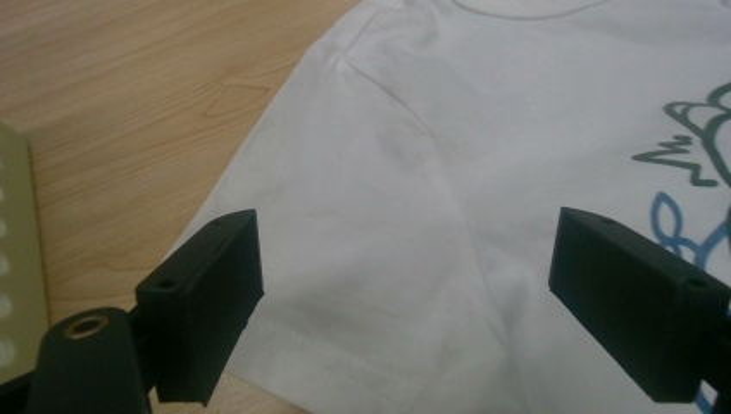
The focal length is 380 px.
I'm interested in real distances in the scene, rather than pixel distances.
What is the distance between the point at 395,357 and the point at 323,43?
145mm

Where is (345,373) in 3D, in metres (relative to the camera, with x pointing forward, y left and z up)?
(0.121, 0.007, -0.054)

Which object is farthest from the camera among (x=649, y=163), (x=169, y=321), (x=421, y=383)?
(x=649, y=163)

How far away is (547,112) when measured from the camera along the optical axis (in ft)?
0.518

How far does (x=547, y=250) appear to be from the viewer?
0.439 ft

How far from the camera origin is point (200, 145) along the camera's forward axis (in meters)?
0.162

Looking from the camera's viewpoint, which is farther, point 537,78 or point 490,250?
point 537,78

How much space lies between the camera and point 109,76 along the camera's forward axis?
7.17 inches

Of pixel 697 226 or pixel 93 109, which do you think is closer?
pixel 697 226

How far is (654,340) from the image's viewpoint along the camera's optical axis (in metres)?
0.064

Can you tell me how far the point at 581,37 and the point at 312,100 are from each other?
0.424 feet

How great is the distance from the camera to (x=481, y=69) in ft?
0.556

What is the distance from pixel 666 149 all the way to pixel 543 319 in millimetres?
88

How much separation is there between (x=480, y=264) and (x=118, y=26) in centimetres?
21.7

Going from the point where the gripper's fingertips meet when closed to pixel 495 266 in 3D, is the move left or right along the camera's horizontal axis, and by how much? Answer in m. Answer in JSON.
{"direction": "right", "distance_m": 0.036}

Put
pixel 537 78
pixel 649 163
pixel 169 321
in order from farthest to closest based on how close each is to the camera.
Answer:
pixel 537 78
pixel 649 163
pixel 169 321

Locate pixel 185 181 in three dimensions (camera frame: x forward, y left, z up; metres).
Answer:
(0.155, 0.075, 0.010)

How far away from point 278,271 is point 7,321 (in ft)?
0.271

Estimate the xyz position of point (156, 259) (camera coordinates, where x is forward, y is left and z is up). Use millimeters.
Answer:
(141, 80, -20)

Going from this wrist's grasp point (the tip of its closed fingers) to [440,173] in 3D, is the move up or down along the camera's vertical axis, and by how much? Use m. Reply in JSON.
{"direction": "up", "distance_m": 0.021}

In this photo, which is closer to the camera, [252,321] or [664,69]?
[252,321]

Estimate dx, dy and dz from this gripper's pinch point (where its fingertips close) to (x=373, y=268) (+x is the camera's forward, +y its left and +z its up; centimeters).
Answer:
(2.1, 0.7, -1.4)

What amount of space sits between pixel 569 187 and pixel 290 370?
0.122 m

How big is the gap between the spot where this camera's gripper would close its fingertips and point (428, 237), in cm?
2.9

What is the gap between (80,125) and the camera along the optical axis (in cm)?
17.1

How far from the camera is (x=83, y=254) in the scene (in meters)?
0.144

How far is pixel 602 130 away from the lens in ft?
0.501
